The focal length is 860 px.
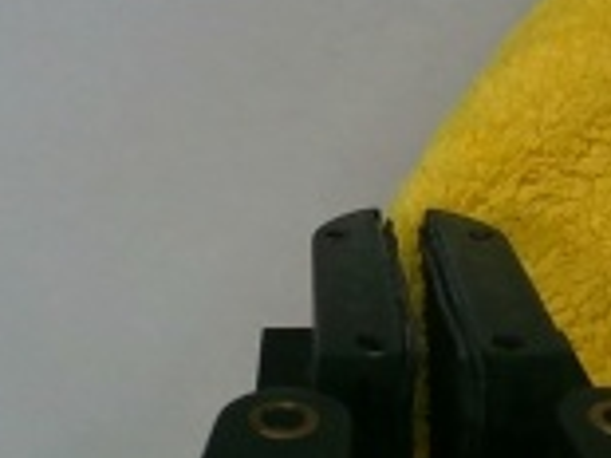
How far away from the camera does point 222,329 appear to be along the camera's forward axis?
15.8 centimetres

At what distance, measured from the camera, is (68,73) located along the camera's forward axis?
7.89 inches

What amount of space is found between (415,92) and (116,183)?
65 mm

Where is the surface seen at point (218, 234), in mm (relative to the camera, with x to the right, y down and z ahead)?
(-17, 1, 168)

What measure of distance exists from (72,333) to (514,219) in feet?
0.30

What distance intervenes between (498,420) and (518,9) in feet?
0.40

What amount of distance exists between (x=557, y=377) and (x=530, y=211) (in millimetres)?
43

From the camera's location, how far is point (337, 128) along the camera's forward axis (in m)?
0.17

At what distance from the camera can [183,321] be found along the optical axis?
161 millimetres

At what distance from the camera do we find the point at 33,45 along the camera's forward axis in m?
0.21

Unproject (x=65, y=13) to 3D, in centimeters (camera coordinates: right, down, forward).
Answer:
(-5.9, -5.3, 21.1)

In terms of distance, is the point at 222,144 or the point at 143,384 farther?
the point at 222,144

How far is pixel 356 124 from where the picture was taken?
0.17 meters

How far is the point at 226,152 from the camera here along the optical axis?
17.7 cm

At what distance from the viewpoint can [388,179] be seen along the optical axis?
0.538ft

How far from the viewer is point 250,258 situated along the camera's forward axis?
164 mm

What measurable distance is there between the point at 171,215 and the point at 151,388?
0.04 meters

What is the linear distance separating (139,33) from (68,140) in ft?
0.10

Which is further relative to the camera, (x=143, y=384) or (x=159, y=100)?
(x=159, y=100)

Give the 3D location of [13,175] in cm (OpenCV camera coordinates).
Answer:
(-6.4, -1.2, 19.0)
